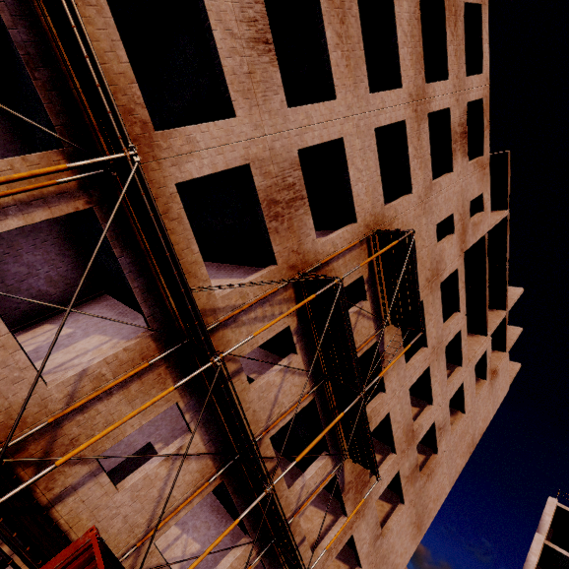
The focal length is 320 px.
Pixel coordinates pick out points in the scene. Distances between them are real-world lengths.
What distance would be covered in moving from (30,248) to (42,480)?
917 cm

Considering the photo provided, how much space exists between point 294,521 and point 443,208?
15.2 m

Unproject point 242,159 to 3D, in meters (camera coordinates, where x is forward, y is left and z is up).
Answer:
(8.26, 1.10, 3.22)

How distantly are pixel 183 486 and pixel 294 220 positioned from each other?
8.07 metres

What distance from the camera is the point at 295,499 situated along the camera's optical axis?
11.1 m

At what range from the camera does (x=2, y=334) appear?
5.40m

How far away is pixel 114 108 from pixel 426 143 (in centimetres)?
1333

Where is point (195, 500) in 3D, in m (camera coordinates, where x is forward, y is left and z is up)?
(8.37, 2.46, -5.96)

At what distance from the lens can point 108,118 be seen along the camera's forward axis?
5.23 metres

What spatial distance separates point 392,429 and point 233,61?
15.9m

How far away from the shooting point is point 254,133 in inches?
331

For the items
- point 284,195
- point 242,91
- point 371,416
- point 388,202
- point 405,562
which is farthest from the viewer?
point 405,562

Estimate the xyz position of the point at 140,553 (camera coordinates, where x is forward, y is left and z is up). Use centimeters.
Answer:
(748, 361, -673)

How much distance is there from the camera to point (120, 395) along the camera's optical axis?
682cm

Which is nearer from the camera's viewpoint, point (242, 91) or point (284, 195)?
point (242, 91)

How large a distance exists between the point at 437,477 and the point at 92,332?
71.1 feet

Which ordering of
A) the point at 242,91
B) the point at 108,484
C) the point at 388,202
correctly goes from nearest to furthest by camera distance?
1. the point at 108,484
2. the point at 242,91
3. the point at 388,202

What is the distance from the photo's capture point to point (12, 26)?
5.16 meters

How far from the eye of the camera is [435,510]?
20.4 metres

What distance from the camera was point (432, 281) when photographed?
53.0 ft

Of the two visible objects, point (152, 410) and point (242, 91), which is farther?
point (242, 91)

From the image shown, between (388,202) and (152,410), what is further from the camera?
(388,202)

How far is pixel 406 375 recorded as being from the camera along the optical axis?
15.5 metres
